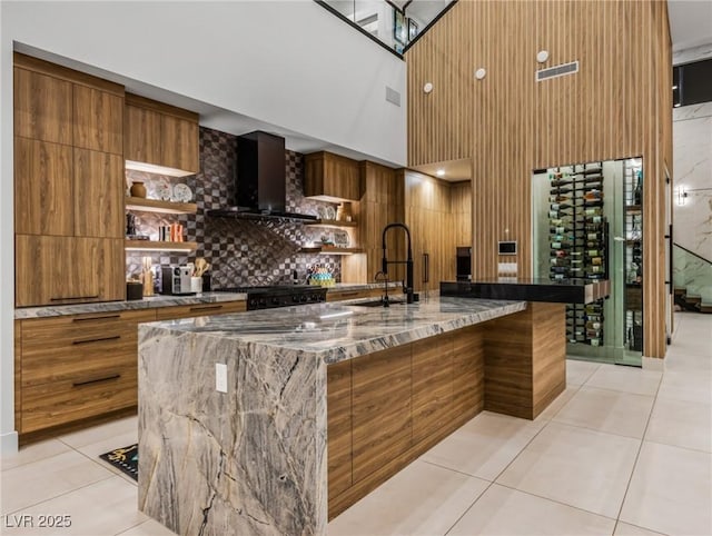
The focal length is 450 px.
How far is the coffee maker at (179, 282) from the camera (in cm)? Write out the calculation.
Opposite edges: (161, 280), (191, 280)
True size ≈ 28.7 cm
Size in pixels = 191 - 161 = 30 px
Depth = focal length * true size / size in pixels = 450 * 28.7 / 30 = 430.5 cm
